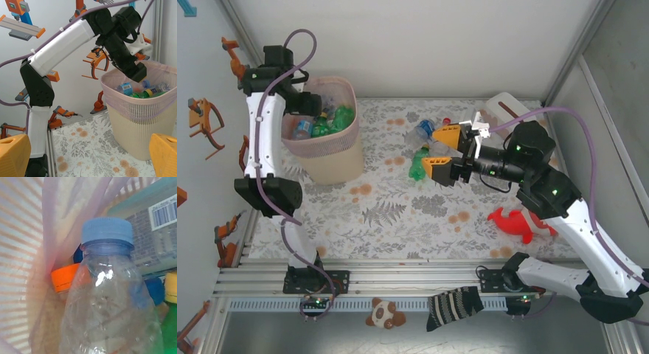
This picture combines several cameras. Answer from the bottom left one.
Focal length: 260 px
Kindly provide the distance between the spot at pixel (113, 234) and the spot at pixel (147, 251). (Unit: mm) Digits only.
27
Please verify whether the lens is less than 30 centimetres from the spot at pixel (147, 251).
Yes
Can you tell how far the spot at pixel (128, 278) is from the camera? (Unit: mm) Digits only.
151
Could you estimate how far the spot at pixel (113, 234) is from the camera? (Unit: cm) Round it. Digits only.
15
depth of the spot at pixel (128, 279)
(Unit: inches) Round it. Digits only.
6
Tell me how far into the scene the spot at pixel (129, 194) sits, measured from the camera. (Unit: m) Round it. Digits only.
0.18
